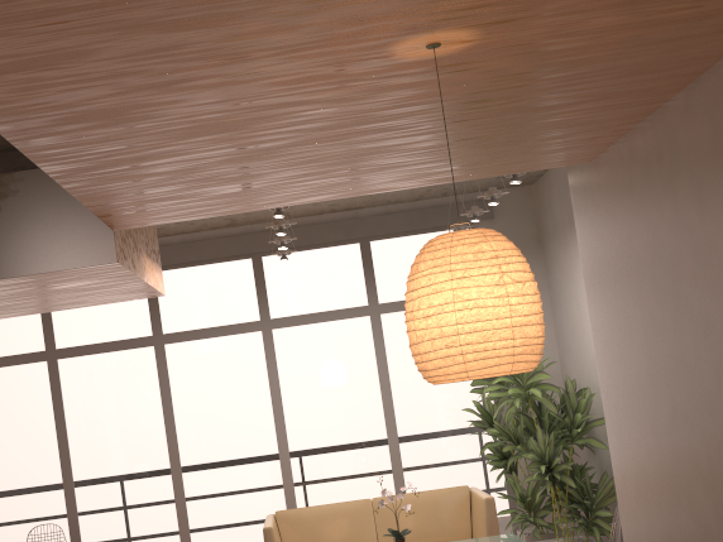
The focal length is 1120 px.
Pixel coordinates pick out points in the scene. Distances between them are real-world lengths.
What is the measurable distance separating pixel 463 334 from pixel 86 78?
1.33m

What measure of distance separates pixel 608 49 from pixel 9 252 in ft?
11.4

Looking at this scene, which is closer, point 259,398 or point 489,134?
point 489,134

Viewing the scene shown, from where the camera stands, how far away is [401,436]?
10.3 meters

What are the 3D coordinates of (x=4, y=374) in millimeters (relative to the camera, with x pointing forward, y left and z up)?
(10201, 3351, -967)

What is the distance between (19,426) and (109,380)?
0.95m

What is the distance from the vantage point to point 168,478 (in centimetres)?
1018

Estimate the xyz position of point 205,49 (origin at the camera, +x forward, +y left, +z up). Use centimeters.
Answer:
(318, 44, 63)

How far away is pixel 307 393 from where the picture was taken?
33.9 feet

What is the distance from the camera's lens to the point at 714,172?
4491 millimetres

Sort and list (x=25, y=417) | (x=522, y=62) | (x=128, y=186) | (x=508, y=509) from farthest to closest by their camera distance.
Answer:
(x=25, y=417)
(x=508, y=509)
(x=128, y=186)
(x=522, y=62)

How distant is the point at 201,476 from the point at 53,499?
1405mm

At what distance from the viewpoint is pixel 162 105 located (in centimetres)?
368

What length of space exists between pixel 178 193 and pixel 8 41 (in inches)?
94.6

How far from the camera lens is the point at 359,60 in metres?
3.54

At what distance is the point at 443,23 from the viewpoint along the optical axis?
3311mm

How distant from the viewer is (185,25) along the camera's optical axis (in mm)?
2959

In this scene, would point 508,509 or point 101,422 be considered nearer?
point 508,509

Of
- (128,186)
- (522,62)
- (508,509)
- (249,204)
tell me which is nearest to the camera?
(522,62)

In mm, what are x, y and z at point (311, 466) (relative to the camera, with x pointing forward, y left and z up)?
(10268, 463, -1819)

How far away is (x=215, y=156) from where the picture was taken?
15.0 feet

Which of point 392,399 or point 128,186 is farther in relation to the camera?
point 392,399

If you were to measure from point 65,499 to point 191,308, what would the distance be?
2141mm
